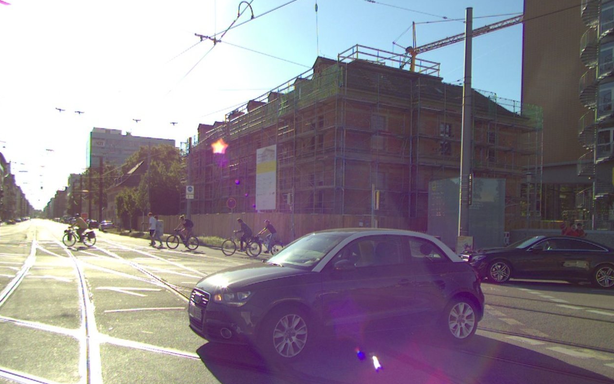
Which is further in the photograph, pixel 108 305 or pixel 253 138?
pixel 253 138

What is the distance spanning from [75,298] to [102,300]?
0.46 m

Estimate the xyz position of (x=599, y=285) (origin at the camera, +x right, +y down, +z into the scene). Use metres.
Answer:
(7.92, 2.48, 13.60)

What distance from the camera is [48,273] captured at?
1147cm

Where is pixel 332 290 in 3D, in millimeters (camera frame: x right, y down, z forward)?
(274, 1038, 5269)

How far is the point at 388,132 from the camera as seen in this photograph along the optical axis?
36.4 meters

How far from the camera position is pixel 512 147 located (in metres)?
43.0

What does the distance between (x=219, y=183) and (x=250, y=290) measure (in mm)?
53176

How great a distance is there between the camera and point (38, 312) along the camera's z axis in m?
6.90

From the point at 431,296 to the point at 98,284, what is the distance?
725 centimetres

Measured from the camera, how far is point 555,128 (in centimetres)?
5098

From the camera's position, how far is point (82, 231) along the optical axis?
24.9 m

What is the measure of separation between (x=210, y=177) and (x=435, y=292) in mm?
55849

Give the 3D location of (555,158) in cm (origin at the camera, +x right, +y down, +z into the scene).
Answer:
(2491, -316, 5094)

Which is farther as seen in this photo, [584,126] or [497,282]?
[584,126]

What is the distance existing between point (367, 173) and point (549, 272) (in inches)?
883

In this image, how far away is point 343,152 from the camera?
34821mm

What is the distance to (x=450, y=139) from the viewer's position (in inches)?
1573

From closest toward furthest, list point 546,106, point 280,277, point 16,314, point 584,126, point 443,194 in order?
point 280,277
point 16,314
point 443,194
point 584,126
point 546,106

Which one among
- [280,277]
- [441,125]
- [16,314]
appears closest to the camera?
[280,277]

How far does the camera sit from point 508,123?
4339 centimetres

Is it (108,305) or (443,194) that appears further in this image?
(443,194)

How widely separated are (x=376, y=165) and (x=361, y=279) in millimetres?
31347
